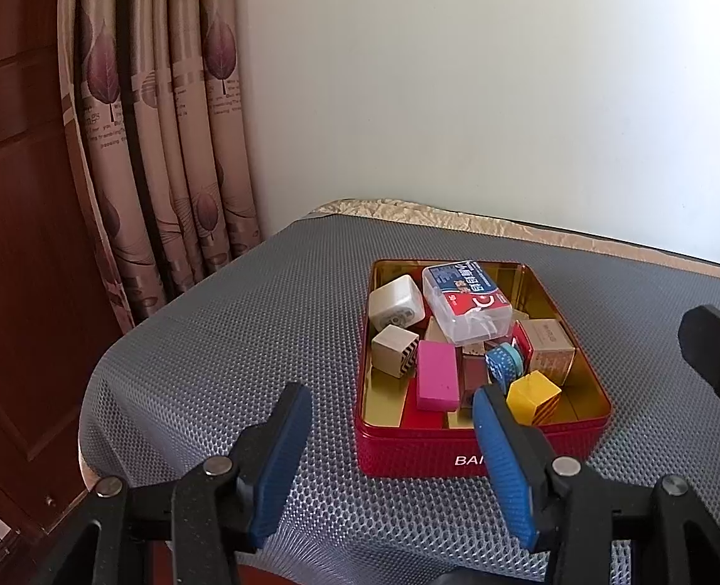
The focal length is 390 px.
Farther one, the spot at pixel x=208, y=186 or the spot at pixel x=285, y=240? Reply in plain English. The spot at pixel x=208, y=186 is further away.
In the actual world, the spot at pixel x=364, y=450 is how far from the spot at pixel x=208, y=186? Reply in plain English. I get 75.2 cm.
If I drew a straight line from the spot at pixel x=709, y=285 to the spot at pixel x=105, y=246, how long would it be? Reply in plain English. That's roughly 105.9 cm.
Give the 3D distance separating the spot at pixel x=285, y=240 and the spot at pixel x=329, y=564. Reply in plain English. 47.1 cm
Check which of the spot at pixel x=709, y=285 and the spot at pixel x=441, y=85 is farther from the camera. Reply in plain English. The spot at pixel x=441, y=85 is further away.
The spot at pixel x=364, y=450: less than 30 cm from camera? yes
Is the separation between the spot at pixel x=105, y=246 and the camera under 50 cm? no
